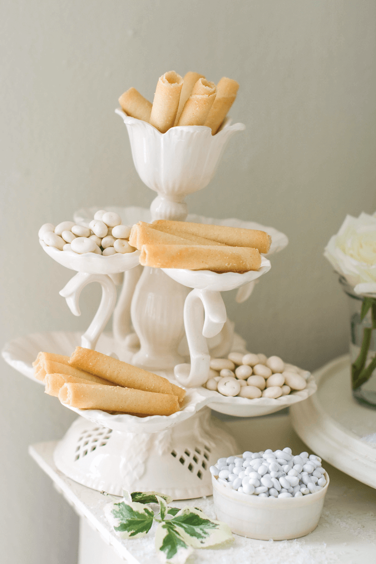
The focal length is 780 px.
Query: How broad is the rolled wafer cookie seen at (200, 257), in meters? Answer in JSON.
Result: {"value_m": 0.016}
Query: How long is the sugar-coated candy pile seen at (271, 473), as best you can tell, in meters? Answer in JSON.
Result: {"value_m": 0.080}
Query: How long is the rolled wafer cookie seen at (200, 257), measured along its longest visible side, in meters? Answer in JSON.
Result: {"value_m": 0.084}
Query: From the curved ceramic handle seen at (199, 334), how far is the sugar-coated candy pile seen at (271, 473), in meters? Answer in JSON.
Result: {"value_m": 0.118}
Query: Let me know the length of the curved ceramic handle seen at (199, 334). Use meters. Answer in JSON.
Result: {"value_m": 0.074}
